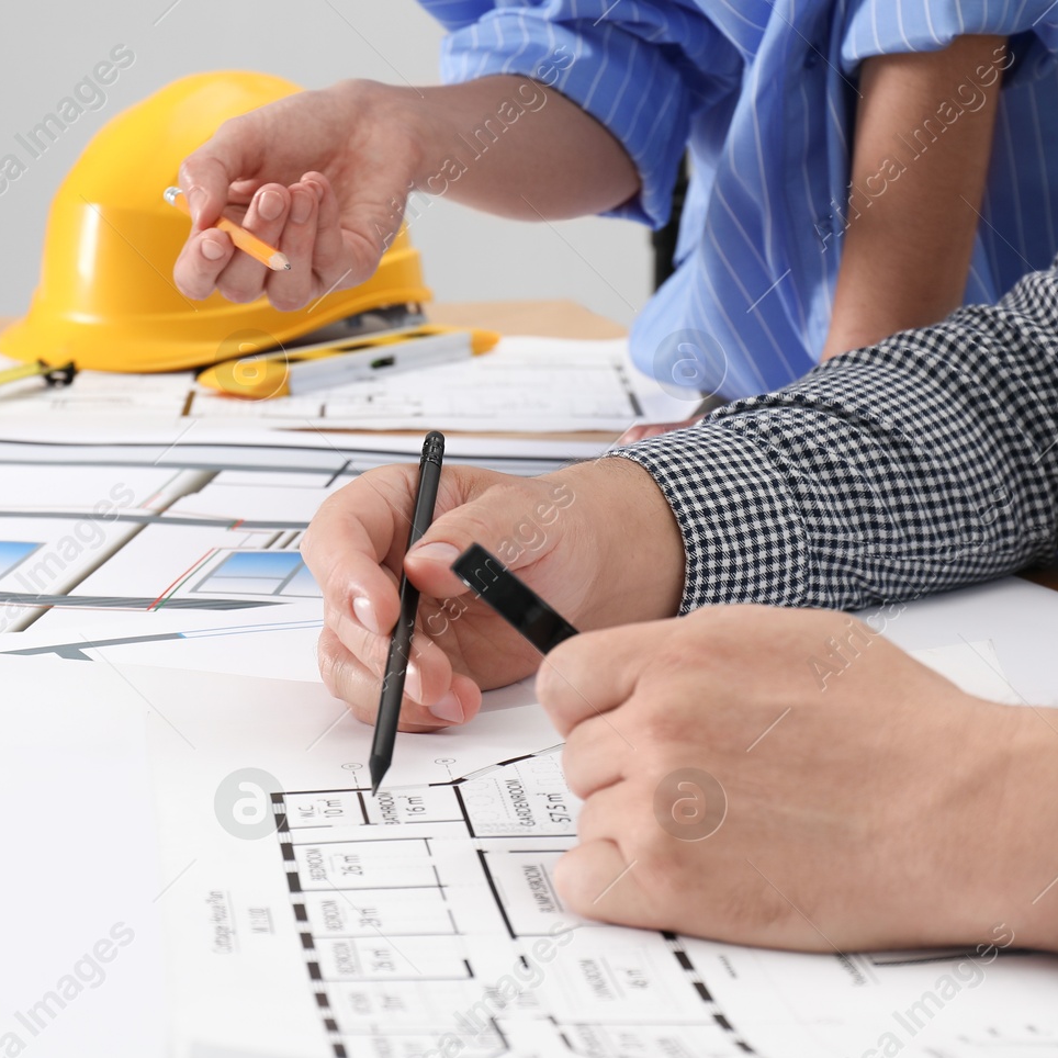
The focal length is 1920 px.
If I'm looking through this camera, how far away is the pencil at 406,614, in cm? 69.5
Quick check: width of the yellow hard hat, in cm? 22.5
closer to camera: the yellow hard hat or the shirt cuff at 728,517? shirt cuff
